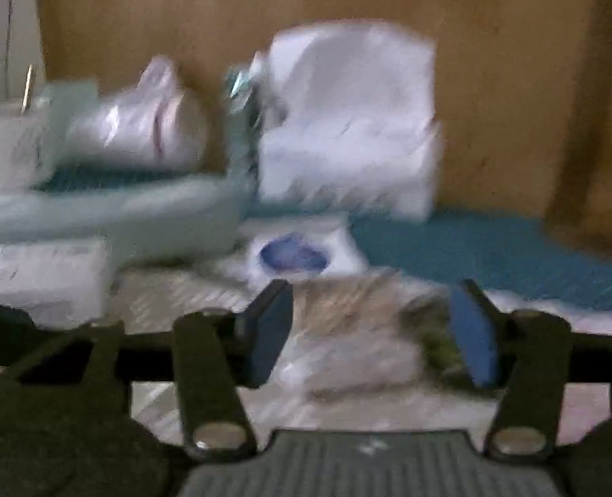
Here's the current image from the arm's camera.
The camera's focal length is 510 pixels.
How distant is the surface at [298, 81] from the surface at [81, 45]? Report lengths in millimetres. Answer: 439 millimetres
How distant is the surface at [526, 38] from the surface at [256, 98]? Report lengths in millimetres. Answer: 238 millimetres
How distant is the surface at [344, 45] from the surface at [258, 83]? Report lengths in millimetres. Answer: 91 millimetres
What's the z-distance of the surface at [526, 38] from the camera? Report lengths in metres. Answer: 0.368 metres
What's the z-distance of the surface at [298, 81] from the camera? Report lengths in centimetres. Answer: 39.0 centimetres
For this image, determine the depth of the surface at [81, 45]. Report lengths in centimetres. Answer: 64.1 centimetres
